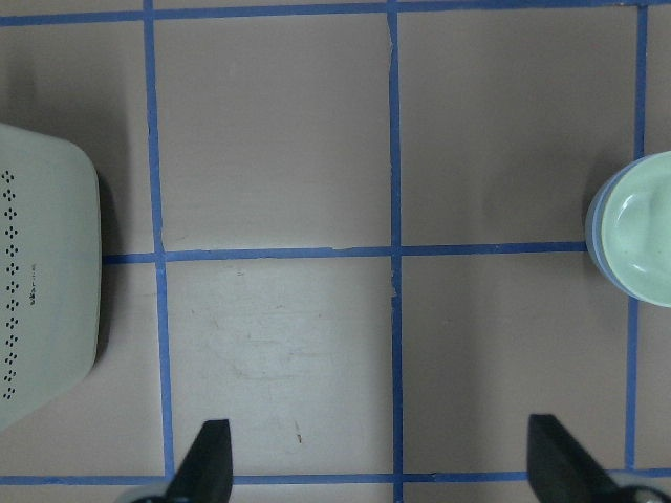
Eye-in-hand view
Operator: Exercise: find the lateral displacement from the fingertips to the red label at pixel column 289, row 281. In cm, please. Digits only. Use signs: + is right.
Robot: No red label in this image.
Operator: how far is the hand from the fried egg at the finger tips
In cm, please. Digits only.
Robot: Not in frame.
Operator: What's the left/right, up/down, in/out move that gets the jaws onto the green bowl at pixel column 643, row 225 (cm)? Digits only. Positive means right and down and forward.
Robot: [28.3, -4.9, 32.4]
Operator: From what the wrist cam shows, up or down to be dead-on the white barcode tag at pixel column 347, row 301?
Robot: White barcode tag not found.
